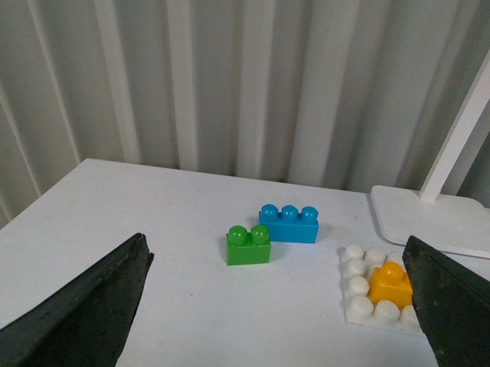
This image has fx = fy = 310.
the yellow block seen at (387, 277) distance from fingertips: 33.8 cm
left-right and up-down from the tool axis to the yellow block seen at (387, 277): right by 16.9 cm and down by 22.0 cm
